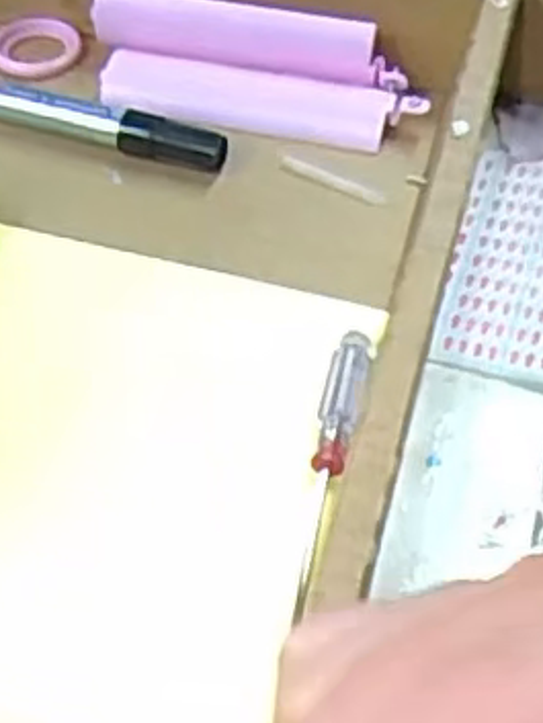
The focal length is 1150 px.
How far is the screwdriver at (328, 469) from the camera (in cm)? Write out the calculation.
Opposite edges: (362, 333), (295, 619)
Physical size parallel to the image plane ≈ 8.7 cm
Apparent size = √((362 - 295)² + (619 - 333)²) = 294 px
Depth = focal length · physical size / apparent size = 1150 · 8.7 / 294 = 34.0 cm
